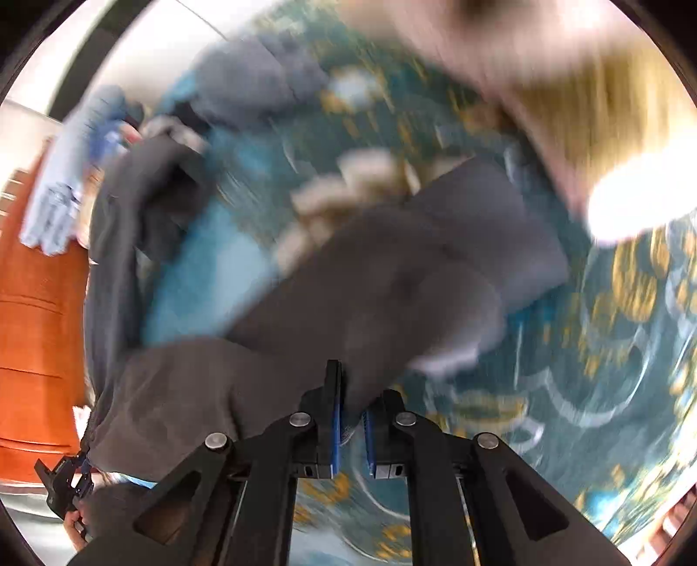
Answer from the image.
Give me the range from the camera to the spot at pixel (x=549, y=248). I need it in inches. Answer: 3.9 in.
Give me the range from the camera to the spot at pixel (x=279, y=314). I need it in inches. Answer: 6.8 in.
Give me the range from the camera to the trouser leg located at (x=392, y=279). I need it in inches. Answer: 5.2 in.
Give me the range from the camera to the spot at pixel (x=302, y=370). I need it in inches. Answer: 6.1 in.
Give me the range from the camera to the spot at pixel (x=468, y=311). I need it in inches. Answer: 3.9 in.
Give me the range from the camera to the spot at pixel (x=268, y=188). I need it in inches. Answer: 8.6 in.
